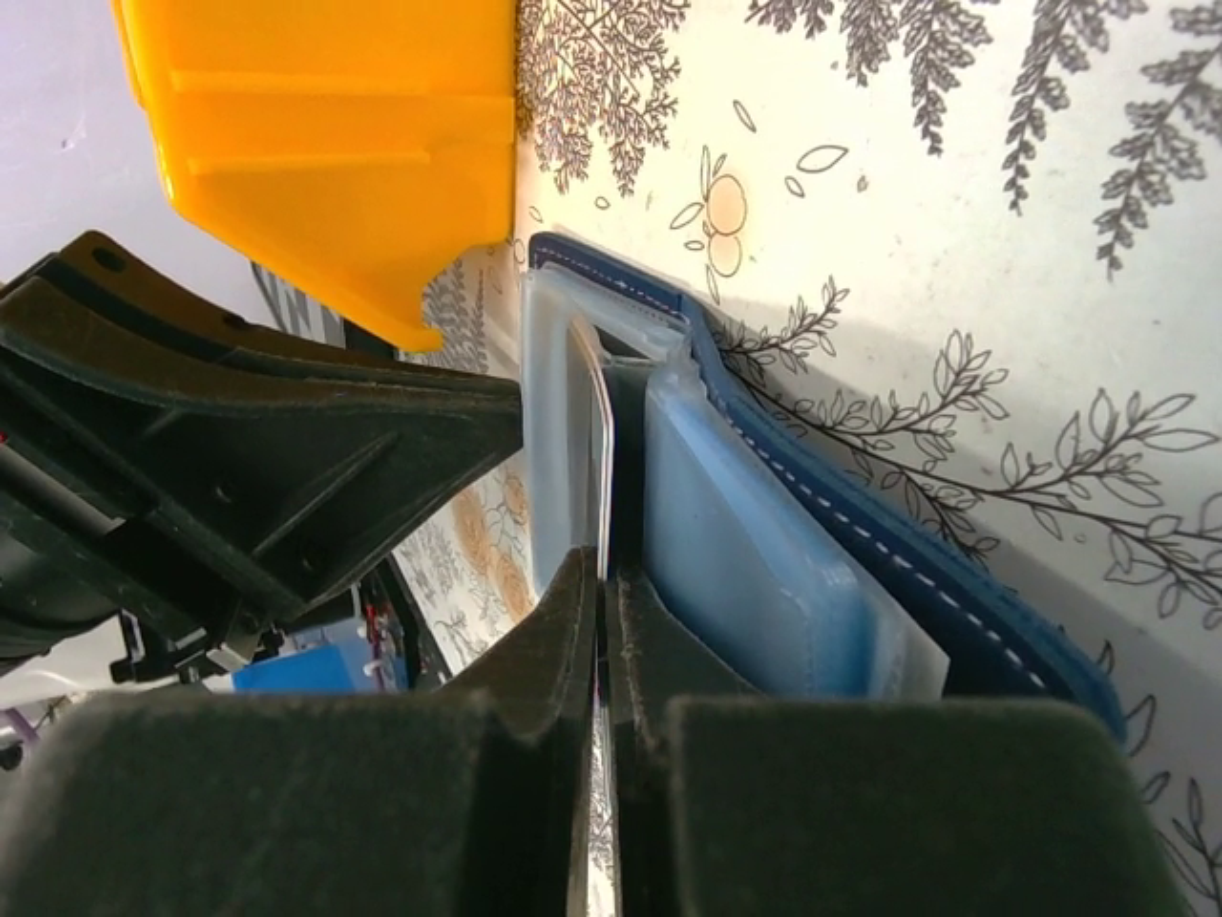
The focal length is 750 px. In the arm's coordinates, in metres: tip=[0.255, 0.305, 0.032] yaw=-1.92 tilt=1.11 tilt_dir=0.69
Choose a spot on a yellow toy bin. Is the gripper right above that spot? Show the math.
Yellow toy bin: pixel (333, 134)
Spot straight below the gripper: (683, 543)
Error right in the image ≈ -0.060 m
Error up in the image ≈ 0.079 m
Image right, in the arm's axes = (cos(yaw), sin(yaw)) = (cos(-1.92), sin(-1.92)) = (-0.342, -0.940)
Image up, in the arm's axes = (-sin(yaw), cos(yaw)) = (0.940, -0.342)
Move = error right * image right + error up * image up = -0.060 * (-0.342, -0.940) + 0.079 * (0.940, -0.342) = (0.095, 0.029) m
Target = tip + move = (0.255, 0.305) + (0.095, 0.029) = (0.350, 0.334) m
Distance to move = sqrt(0.095^2 + 0.029^2) = 0.099 m
Lined up (within 0.02 m)? 0.099 >= 0.02, so no
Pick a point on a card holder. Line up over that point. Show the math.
Card holder: pixel (1003, 648)
Spot straight below the gripper: (683, 543)
Error right in the image ≈ 0.073 m
Error up in the image ≈ 0.021 m (as if seen from straight overhead; perspective puts the point's pixel below the landing spot)
Image right, in the arm's axes = (cos(yaw), sin(yaw)) = (cos(-1.92), sin(-1.92)) = (-0.342, -0.940)
Image up, in the arm's axes = (-sin(yaw), cos(yaw)) = (0.940, -0.342)
Move = error right * image right + error up * image up = 0.073 * (-0.342, -0.940) + 0.021 * (0.940, -0.342) = (-0.005, -0.076) m
Target = tip + move = (0.255, 0.305) + (-0.005, -0.076) = (0.250, 0.229) m
Distance to move = sqrt((-0.005)^2 + (-0.076)^2) = 0.076 m
Lined up before moving (within 0.02 m)? 0.076 >= 0.02, so no
